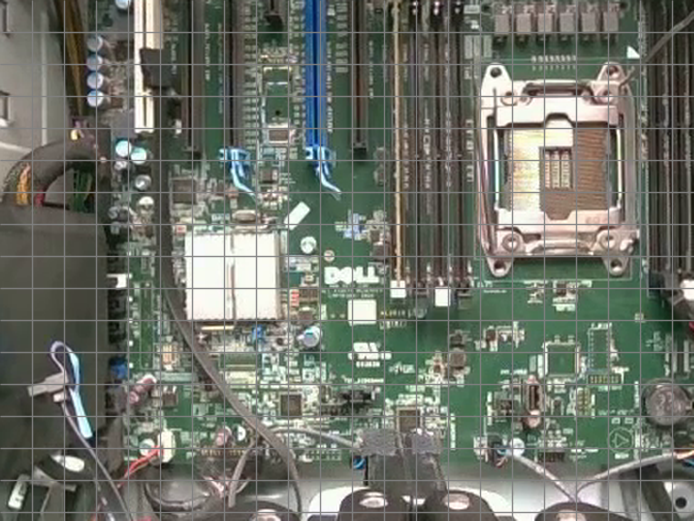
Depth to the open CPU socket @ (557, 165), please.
roughly 31 centimetres
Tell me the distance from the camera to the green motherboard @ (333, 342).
roughly 33 centimetres
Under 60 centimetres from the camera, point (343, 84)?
yes
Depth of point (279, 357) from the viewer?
roughly 33 centimetres
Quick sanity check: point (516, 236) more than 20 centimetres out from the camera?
yes
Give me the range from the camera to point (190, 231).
roughly 33 centimetres
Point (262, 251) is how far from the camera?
roughly 32 centimetres
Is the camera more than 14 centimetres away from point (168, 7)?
yes
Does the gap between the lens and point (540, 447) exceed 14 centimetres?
yes
